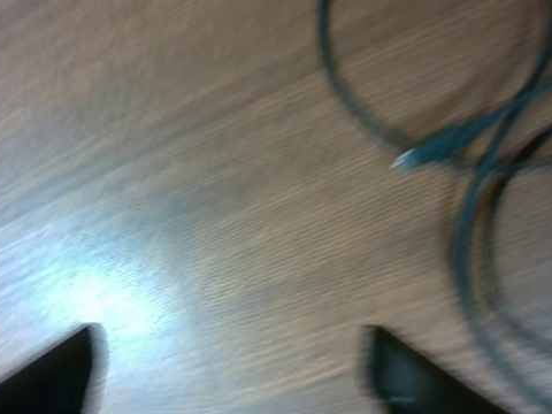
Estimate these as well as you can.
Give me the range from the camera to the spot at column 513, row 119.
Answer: About 17.2 cm
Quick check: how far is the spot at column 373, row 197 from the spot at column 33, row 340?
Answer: About 22.2 cm
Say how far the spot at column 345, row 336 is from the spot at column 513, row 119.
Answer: About 12.3 cm
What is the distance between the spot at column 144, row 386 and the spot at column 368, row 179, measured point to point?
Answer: About 16.6 cm
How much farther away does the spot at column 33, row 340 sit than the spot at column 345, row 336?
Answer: About 3.8 cm
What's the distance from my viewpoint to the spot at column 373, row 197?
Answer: About 18.3 cm
